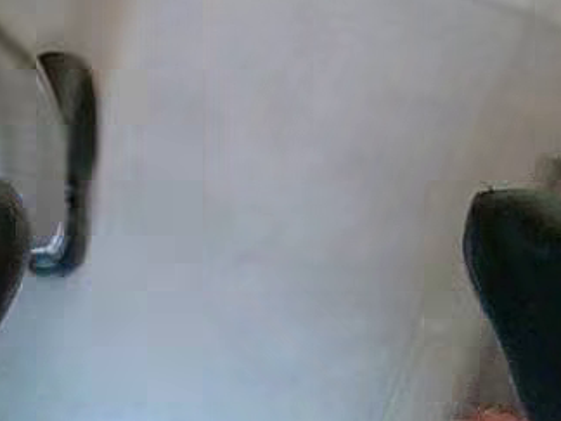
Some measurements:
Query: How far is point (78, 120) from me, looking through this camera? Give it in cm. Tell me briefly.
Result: The picture puts point (78, 120) at a depth of 56.8 cm.
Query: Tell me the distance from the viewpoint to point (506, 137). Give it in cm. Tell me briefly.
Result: The camera depth at point (506, 137) is 62.3 cm.
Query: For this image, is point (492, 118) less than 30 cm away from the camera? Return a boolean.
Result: false
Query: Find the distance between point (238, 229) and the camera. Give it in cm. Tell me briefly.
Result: Point (238, 229) appears at a camera distance of 61.4 cm.
